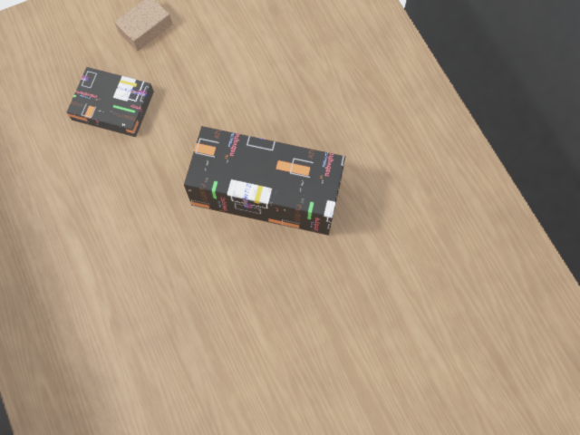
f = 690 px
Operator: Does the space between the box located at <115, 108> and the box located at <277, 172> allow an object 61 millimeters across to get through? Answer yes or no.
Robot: yes
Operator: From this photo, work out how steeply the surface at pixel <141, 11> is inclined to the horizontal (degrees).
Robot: 0
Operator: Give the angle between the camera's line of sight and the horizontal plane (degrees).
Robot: 71
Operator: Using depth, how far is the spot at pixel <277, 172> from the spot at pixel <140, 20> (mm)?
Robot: 309
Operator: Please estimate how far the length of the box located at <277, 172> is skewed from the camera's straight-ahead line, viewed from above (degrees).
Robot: 77
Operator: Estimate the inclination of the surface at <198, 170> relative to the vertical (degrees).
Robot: 90
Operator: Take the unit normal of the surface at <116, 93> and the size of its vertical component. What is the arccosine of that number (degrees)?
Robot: 0
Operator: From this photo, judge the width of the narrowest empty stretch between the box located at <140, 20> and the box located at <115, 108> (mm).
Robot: 53
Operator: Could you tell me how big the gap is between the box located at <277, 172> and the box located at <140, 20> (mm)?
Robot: 179
